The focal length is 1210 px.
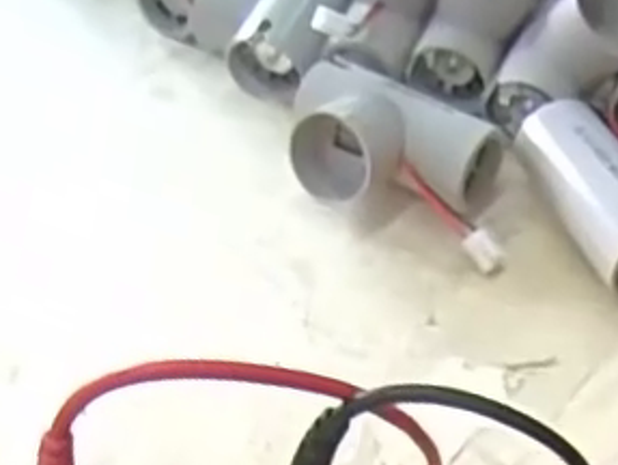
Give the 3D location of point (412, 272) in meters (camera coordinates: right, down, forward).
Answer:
(0.036, 0.014, 0.421)

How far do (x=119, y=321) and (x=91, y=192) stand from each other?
0.217 ft

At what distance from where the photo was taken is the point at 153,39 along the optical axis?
1.713 ft

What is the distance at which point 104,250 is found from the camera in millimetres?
424

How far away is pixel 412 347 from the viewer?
39.6 centimetres

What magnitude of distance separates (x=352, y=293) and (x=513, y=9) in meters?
0.13

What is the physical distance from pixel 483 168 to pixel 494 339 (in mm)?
72

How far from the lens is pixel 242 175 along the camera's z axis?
0.46 meters

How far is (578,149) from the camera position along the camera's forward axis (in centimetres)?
41.3

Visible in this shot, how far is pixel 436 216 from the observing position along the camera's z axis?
43.2 cm

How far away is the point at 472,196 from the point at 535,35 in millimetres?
67

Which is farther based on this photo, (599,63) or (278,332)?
(599,63)

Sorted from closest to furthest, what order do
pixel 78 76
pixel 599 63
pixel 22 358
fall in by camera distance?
pixel 22 358
pixel 599 63
pixel 78 76

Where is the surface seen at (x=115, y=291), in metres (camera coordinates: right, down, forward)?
(-0.064, 0.020, 0.410)

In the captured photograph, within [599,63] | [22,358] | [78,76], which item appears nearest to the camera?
[22,358]

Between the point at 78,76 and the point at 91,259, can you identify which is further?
the point at 78,76

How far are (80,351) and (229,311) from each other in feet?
0.16

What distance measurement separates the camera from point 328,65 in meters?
0.45

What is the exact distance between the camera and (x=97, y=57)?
20.27 inches

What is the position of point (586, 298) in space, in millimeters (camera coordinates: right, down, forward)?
(93, 22, 405)

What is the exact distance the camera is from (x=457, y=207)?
16.93 inches

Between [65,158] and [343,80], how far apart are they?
109 millimetres

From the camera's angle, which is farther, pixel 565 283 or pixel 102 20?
pixel 102 20
